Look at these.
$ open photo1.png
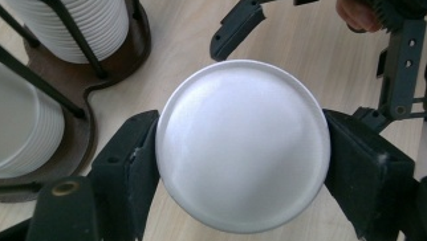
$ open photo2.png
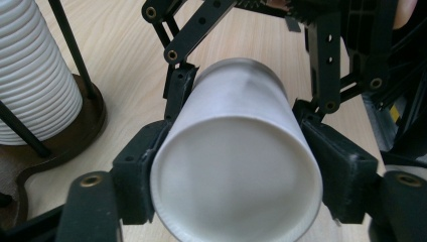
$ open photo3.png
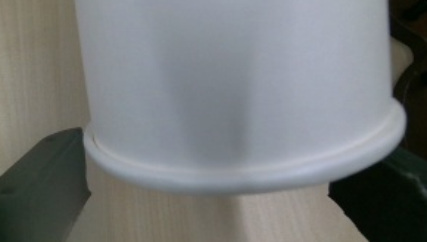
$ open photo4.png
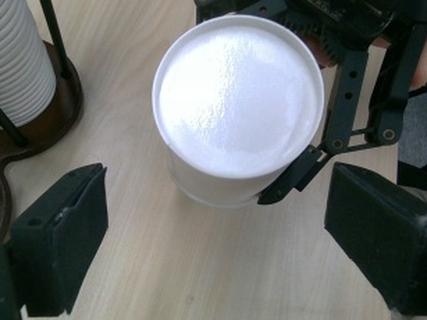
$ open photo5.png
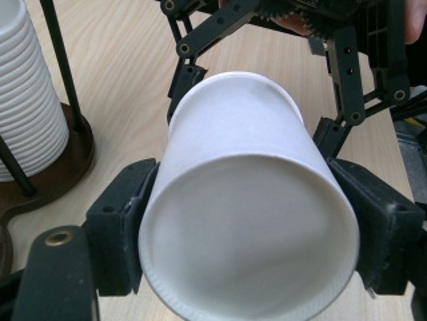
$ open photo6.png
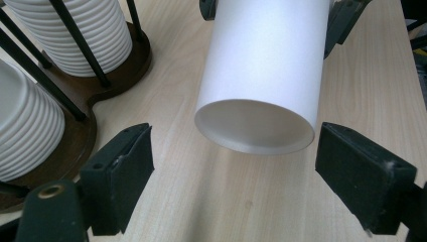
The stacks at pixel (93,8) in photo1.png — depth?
18.8 cm

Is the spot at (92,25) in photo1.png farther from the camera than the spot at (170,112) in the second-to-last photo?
yes

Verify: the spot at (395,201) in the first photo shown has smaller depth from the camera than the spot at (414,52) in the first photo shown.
yes

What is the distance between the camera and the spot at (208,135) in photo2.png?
6.5 cm

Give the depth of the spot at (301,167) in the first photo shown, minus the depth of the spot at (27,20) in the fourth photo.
-7.9 cm

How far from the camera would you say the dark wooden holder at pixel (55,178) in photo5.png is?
20.6 cm

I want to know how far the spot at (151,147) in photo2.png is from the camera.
7.7 cm

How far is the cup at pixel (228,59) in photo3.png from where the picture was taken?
5.9 cm

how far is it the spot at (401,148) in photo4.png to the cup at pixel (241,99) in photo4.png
121.0 cm

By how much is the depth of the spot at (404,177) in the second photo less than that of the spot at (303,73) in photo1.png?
22.0 cm

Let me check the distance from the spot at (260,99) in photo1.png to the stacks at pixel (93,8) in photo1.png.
15.4 cm

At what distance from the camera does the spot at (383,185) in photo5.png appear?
7.9 cm

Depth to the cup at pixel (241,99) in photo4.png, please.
10.2 cm

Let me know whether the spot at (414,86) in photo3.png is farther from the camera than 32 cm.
no

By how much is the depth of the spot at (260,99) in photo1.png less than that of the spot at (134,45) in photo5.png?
25.1 cm

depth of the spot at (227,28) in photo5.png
14.6 cm

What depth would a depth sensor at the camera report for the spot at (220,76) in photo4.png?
10.3 cm

